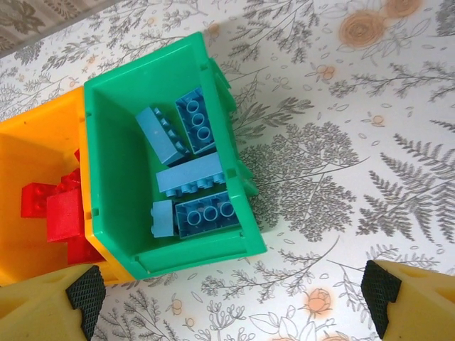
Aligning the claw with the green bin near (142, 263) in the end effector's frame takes 0.07 meters to the left and 0.10 meters down.
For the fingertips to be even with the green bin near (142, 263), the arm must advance 0.11 meters.
